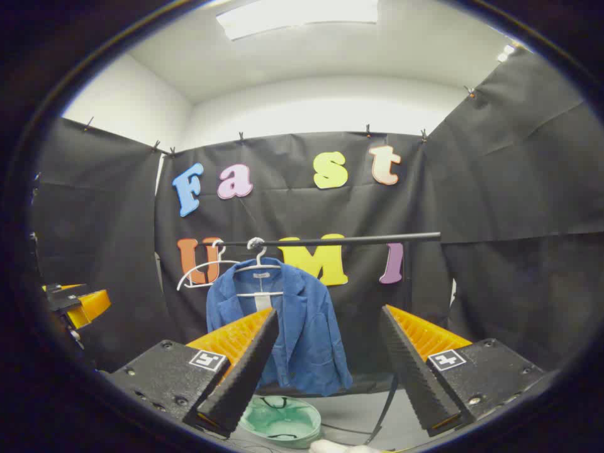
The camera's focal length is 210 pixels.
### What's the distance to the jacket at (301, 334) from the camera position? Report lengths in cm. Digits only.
56.4

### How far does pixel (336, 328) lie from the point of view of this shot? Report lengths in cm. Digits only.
58.3

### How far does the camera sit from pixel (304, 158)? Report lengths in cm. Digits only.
119.3

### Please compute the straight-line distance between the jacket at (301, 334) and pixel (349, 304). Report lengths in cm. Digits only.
52.6

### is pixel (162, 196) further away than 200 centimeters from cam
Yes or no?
No

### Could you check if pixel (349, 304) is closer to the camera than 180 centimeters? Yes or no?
Yes

